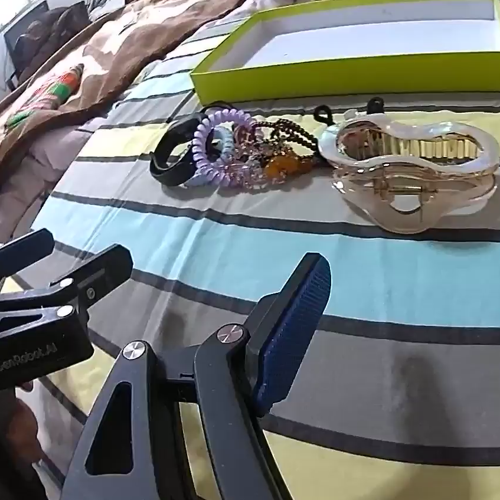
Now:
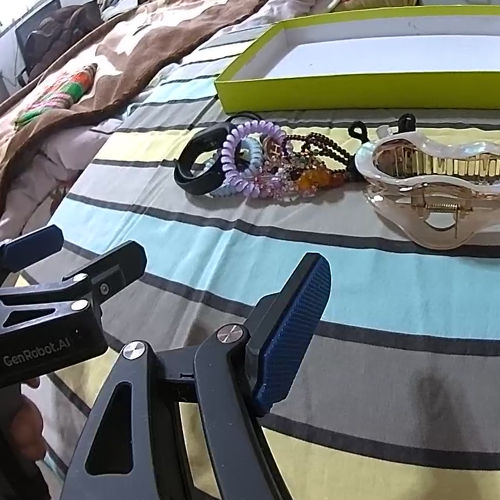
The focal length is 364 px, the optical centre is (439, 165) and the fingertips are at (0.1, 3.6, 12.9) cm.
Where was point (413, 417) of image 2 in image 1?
[376, 409]
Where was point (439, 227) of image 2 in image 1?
[404, 210]
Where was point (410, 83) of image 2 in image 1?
[384, 67]
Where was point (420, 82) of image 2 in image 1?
[393, 66]
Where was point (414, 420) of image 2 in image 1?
[377, 412]
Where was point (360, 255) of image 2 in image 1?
[326, 240]
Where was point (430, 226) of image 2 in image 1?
[395, 209]
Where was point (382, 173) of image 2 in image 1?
[347, 156]
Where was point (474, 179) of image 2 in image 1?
[441, 161]
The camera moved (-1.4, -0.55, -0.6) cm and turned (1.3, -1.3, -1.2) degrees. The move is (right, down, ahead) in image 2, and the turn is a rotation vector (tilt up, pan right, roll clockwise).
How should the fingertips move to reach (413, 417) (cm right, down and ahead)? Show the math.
In image 1: (376, 409)
Lens distortion: too large to triangulate
Estimated depth ≈ 12.1 cm
Right of the camera ≈ -1.1 cm
Down from the camera ≈ 10.2 cm
From the fingertips = (right, down, depth) - fingertips = (-1.1, 10.2, 12.1) - (0.1, 3.6, 12.9) = (-1.2, 6.6, -0.8) cm
Between the fingers? no
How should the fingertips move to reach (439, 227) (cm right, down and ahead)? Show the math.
In image 1: (404, 210)
Lens distortion: small
With the camera's turn undone = (404, 210) rotated by (-1.3, 1.3, 1.2) degrees = (411, 218)
Disparity in x = 411 - 439 = -28 px
Pixels from centre = 411 - 439 = -28 px
Depth = (focal length × move right - pixels from centre × move ahead) / disparity = (364 × (-1.4) - (-28) × (-0.6)) / (-28) = (-509.6 - 16.8) / (-28) = -526.4 / (-28) = 18.8 cm
Right of the camera = (x - centre x) × depth / focal length = (439 - 439) × 18.8 / 364 = 0.0 cm
Down from the camera = (y - centre y) × depth / focal length = (227 - 165) × 18.8 / 364 = 3.2 cm
From the fingertips = (right, down, depth) - fingertips = (0.0, 3.2, 18.8) - (0.1, 3.6, 12.9) = (-0.1, -0.4, 5.9) cm
Between the fingers? no
